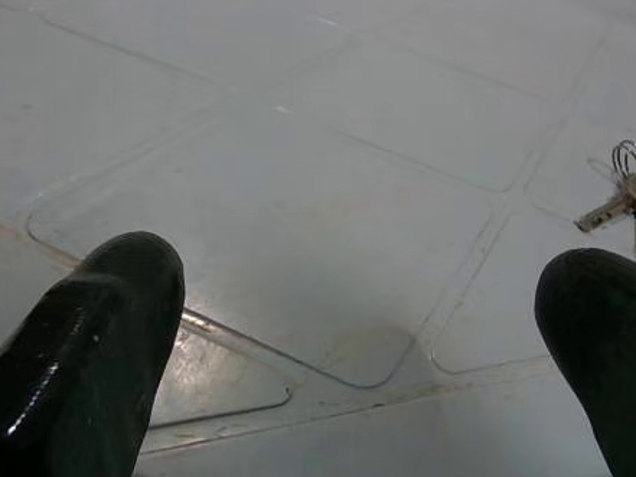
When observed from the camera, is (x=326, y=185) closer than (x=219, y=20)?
Yes

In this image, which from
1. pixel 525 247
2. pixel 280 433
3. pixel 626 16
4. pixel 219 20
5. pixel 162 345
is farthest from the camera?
pixel 626 16

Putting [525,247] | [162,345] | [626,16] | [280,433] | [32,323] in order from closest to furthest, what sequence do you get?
[32,323]
[162,345]
[280,433]
[525,247]
[626,16]

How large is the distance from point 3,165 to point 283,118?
0.09 meters

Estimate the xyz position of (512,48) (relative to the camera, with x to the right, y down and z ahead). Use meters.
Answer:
(0.116, -0.114, 0.341)

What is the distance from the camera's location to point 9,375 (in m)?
0.06

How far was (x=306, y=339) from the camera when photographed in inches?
5.34

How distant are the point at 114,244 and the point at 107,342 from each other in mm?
27

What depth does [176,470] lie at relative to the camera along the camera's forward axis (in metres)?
0.11

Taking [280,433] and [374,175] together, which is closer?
[280,433]

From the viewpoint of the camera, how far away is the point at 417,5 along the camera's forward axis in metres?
0.37

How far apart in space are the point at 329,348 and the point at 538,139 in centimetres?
15.9

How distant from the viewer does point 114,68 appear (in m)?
0.21

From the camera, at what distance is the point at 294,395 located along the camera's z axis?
12.4 centimetres

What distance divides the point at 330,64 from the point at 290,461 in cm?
19.2

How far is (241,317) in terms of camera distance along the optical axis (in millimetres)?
136

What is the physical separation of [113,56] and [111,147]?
64 millimetres

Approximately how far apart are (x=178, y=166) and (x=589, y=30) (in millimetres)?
364

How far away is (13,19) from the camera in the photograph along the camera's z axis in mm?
227

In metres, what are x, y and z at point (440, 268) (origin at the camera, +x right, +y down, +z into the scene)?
(0.035, 0.008, 0.166)

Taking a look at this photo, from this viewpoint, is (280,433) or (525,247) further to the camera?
(525,247)

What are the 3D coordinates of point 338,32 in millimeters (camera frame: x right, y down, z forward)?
(10, -106, 294)

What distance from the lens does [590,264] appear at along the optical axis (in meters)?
0.09
